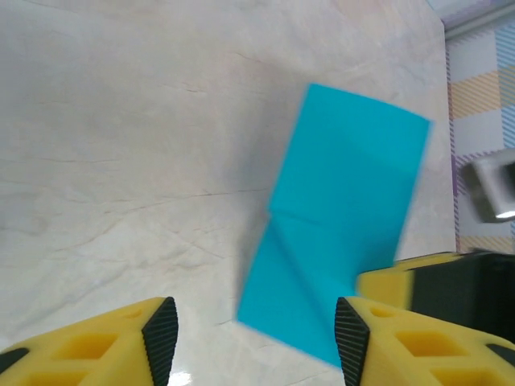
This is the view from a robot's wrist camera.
- the smooth teal sheet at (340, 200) depth along approach from the jaw tips: 5 inches.
- the smooth teal sheet L/R of the gripper: Right.
